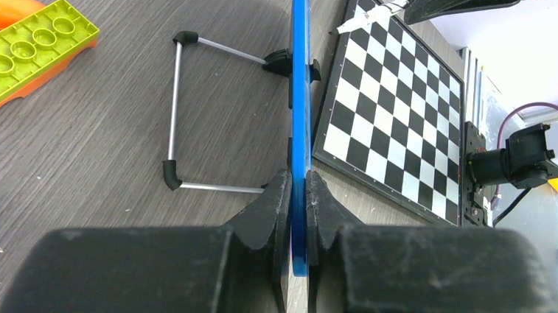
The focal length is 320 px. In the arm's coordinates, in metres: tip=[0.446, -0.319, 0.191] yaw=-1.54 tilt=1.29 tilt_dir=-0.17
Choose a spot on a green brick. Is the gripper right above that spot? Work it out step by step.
Green brick: at (43, 40)
Going straight down, the gripper lands at: (189, 213)
Offset right in the image ≈ -0.127 m
Offset up in the image ≈ 0.107 m
Image right, in the arm's axes = (cos(yaw), sin(yaw)) = (cos(-1.54), sin(-1.54)) = (0.031, -1.000)
Image up, in the arm's axes = (-sin(yaw), cos(yaw)) = (1.000, 0.031)
Move = offset right · image right + offset up · image up = -0.127 · (0.031, -1.000) + 0.107 · (1.000, 0.031) = (0.103, 0.130) m
New position = tip + move = (0.446, -0.319) + (0.103, 0.130) = (0.549, -0.189) m
Length of the move = √(0.103² + 0.130²) = 0.166 m
Lined up (within 0.02 m)? 0.166 ≥ 0.02, so no
